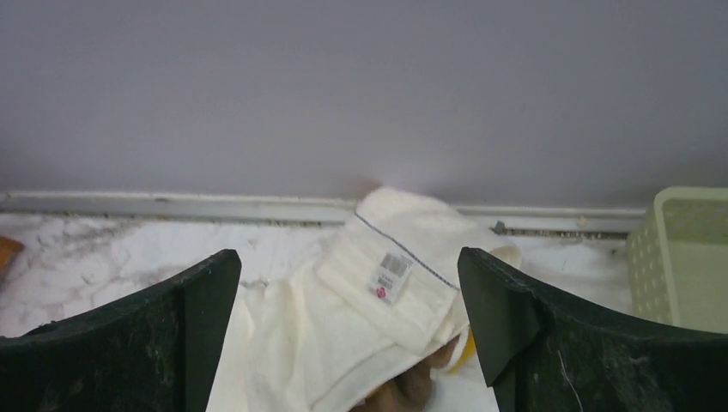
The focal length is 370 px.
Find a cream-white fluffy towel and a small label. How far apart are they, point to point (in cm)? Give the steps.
Cream-white fluffy towel: pixel (344, 322), depth ≈ 32.9 cm
Small label: pixel (395, 266), depth ≈ 32.2 cm
Difference in the image plane ≈ 6.7 cm
Depth difference = 32.9 - 32.2 = 0.7 cm
Total distance = √(difference in the image plane² + depth difference²) = √(6.7² + 0.7²) = 6.7 cm
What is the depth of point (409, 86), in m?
0.267
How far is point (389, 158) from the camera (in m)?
0.359
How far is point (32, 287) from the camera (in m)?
0.485
